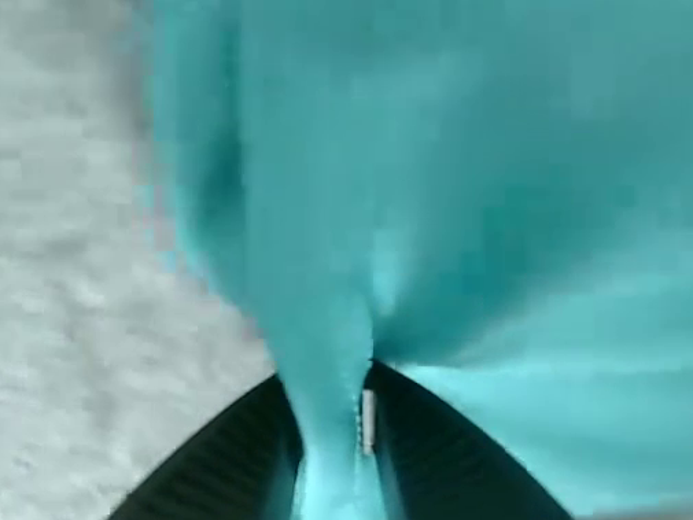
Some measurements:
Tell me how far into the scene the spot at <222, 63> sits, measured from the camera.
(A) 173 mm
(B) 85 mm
(B) 85 mm
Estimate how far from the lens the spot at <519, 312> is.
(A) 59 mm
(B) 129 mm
(B) 129 mm
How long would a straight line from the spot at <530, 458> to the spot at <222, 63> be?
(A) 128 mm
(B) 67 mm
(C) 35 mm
(A) 128 mm
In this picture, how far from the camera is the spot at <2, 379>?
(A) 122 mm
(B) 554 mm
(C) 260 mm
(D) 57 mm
(A) 122 mm
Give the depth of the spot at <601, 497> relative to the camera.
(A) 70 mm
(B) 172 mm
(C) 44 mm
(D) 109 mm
(B) 172 mm
